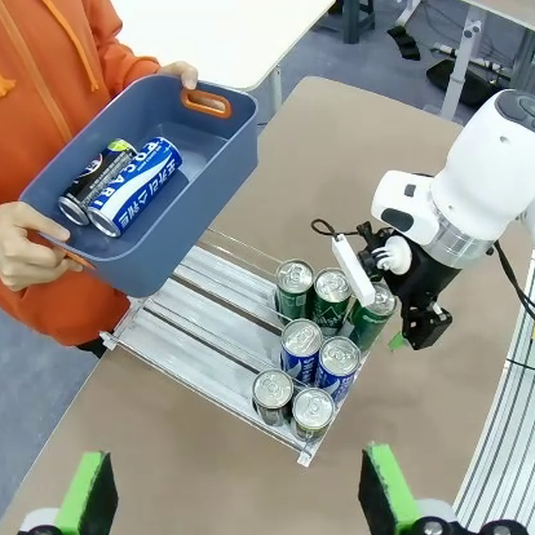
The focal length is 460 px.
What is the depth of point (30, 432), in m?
1.617
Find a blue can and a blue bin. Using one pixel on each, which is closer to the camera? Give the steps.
Blue can: pixel (114, 208), depth ≈ 52.3 cm
Blue bin: pixel (135, 262), depth ≈ 47.0 cm
Compare the depths: 47.0 < 52.3
Answer: blue bin
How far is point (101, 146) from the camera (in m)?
0.569
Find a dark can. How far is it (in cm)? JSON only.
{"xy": [120, 153], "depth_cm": 55.3}
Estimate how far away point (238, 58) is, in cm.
105.7
